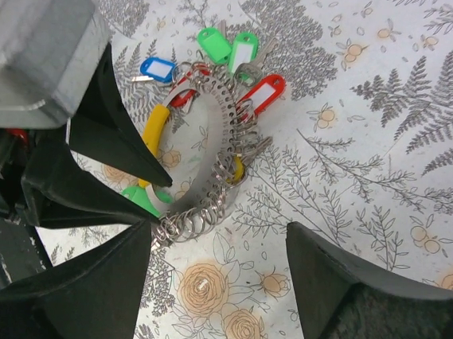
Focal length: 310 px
Follow the gripper's pointing line: does it get within 3 cm of the blue tag? Write 1 for yes and 0 for no.
0

What's the horizontal offset of the green key located at (212, 41) from the tool tip in this view?
0.7 cm left

camera to the green key located at (212, 41) distance pls
29.2 cm

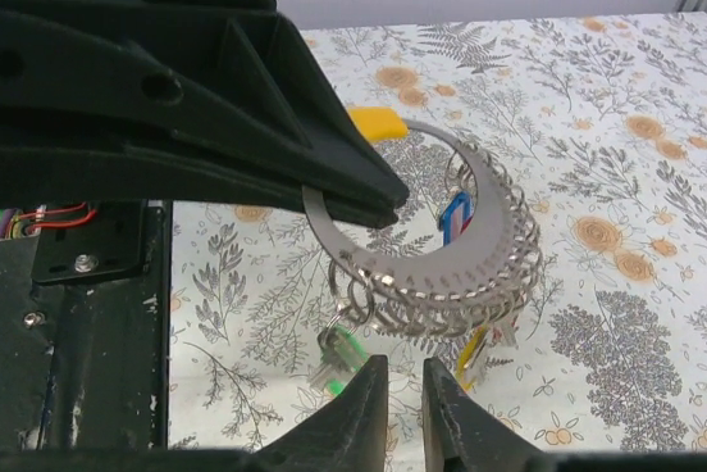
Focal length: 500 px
What's the horizontal offset of the yellow key located at (378, 122) from the tool tip in this view?
1.2 cm left

camera to the yellow key located at (378, 122) distance pls
21.0 cm

